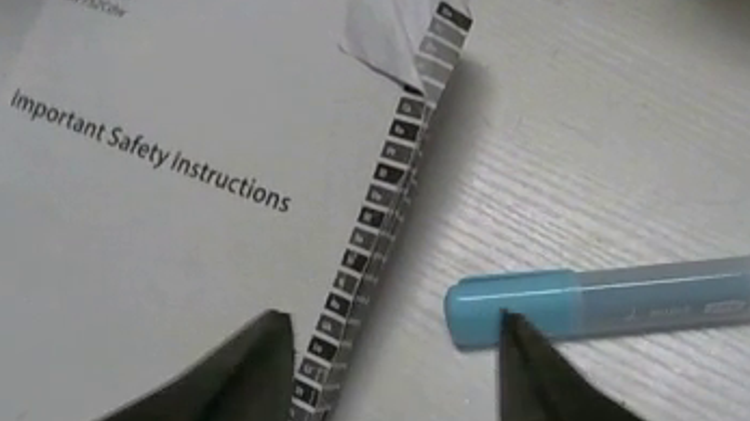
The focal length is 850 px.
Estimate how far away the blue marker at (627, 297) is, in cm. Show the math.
Actual size ≈ 2.2 cm
Edge pixels: (625, 269), (631, 334)
Apparent size = √((631 - 625)² + (334 - 269)²) = 65 px
Depth = focal length × actual size / apparent size = 850 × 2.2 / 65 = 28.8 cm
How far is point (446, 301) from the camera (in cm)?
28.5
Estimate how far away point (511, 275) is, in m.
0.286
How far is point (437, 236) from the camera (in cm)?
31.0
